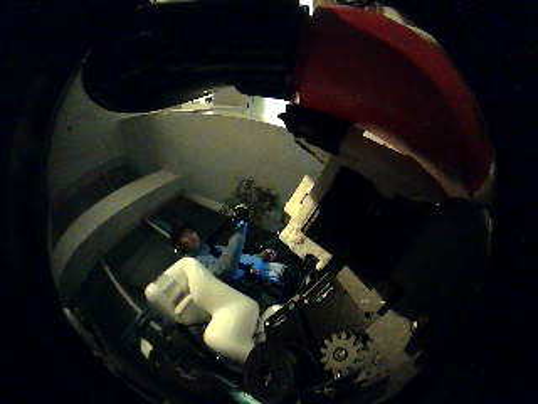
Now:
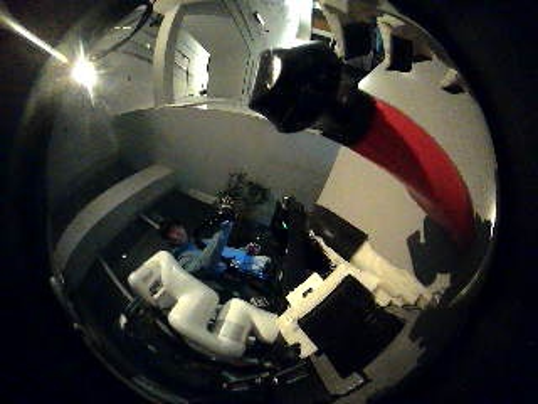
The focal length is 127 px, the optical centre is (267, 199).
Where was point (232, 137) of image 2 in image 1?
[242, 142]
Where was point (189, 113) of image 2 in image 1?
[197, 118]
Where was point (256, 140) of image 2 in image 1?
[266, 146]
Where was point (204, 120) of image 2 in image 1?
[213, 125]
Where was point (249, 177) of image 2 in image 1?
[257, 183]
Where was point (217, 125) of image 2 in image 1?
[226, 131]
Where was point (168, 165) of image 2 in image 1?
[175, 170]
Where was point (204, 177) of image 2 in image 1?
[211, 183]
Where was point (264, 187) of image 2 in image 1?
[273, 193]
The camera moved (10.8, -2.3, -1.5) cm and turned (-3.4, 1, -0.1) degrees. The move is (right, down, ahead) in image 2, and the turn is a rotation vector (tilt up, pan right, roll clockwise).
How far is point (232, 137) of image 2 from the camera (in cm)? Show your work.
Same point in image 1: (242, 142)
Lens distortion: small
Without the rotation = (242, 142) rotated by (3.4, -1, 0.1) degrees = (239, 132)
Disparity in x = 239 - 232 = 7 px, too small to triangulate
Estimated depth ≈ 171.6 cm
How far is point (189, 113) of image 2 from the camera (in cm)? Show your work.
Same point in image 1: (197, 118)
Lens distortion: too large to triangulate
Estimated depth ≈ 159.3 cm
